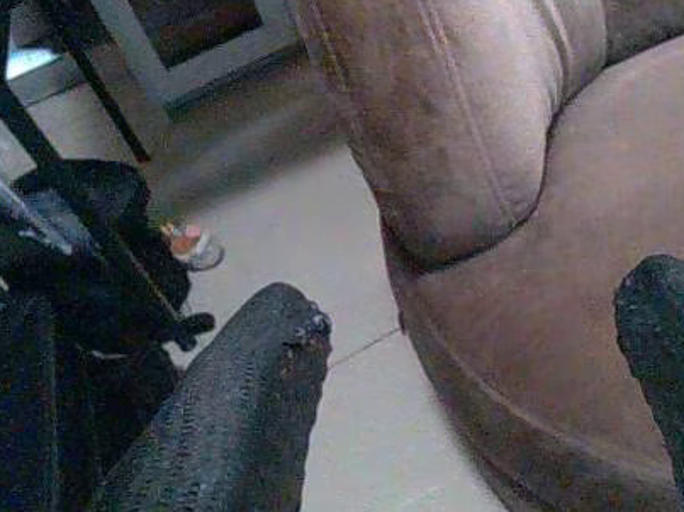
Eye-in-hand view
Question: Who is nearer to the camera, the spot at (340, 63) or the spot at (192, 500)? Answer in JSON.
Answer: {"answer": "spot at (192, 500)"}

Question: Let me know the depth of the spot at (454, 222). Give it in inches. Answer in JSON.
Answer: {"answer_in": 19.7}

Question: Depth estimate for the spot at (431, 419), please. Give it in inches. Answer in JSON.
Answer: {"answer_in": 34.4}

